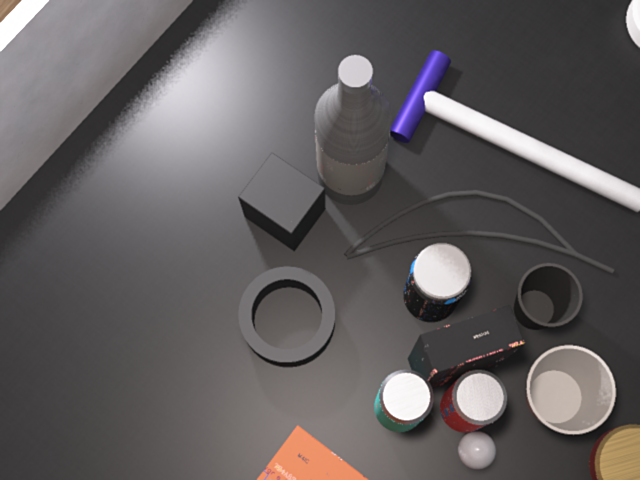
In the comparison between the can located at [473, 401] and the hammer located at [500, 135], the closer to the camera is the can.
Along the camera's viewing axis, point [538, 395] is 1158 millimetres out.
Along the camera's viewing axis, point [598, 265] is 1189 millimetres out.
